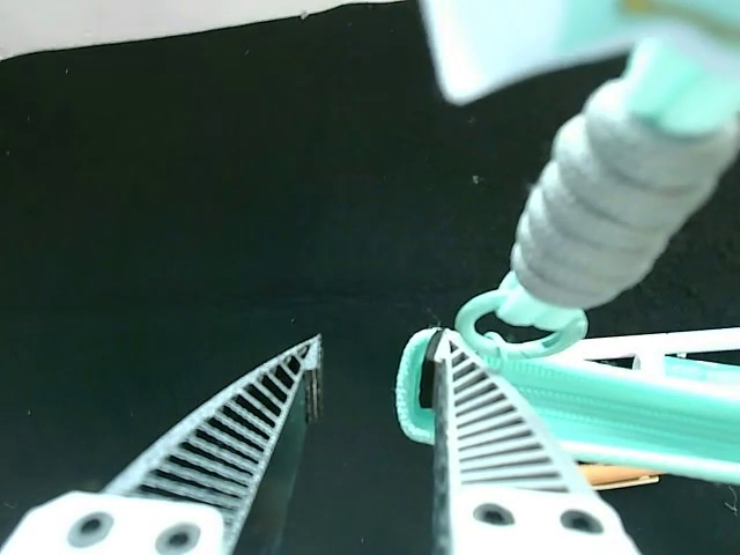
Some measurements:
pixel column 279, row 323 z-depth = 363 millimeters.
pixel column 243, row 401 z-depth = 110 millimeters.
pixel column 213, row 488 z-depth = 88 millimeters.
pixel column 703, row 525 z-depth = 268 millimeters.
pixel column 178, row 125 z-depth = 461 millimeters.
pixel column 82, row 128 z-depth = 487 millimeters.
